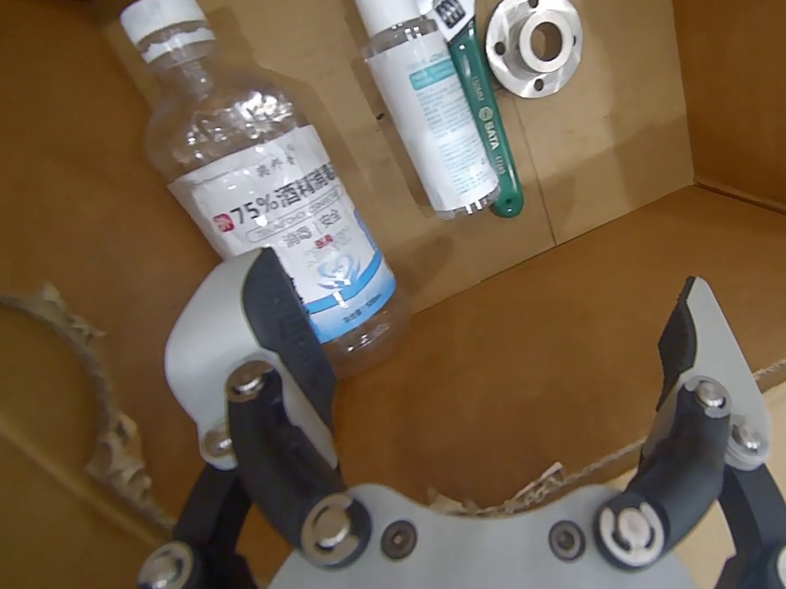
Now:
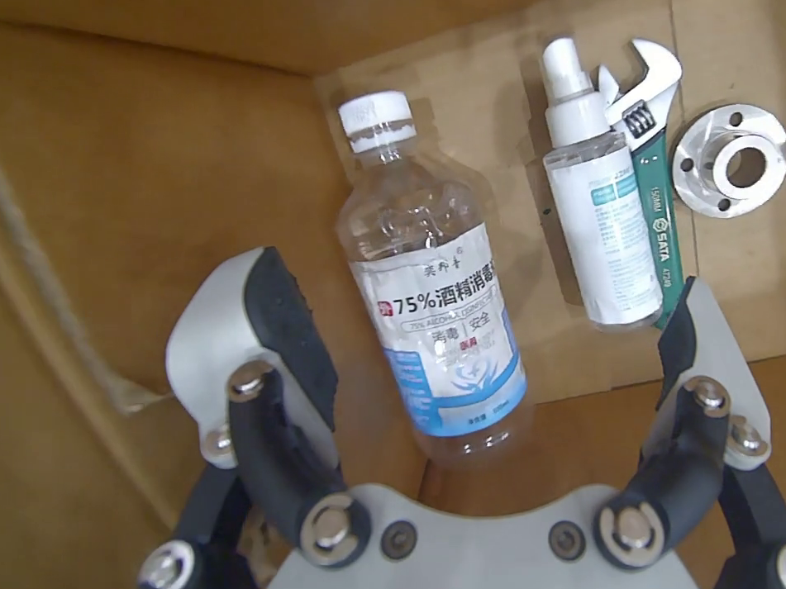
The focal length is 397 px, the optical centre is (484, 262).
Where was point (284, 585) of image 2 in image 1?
on the gripper
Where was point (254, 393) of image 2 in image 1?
on the gripper
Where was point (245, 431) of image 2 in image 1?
on the gripper
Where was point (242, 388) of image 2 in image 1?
on the gripper
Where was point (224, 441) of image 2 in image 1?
on the gripper
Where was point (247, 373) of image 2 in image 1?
on the gripper
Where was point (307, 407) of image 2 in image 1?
on the gripper
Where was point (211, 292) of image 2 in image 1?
on the gripper
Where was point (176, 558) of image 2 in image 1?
on the gripper
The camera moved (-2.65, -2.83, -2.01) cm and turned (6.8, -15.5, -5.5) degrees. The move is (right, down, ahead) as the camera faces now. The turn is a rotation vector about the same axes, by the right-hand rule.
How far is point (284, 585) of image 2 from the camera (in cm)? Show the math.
Same point in image 1: it moves with the camera, so can't triangulate
Depth ≈ 5.3 cm
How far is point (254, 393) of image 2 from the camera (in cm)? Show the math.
Same point in image 1: it moves with the camera, so can't triangulate
Depth ≈ 7.5 cm
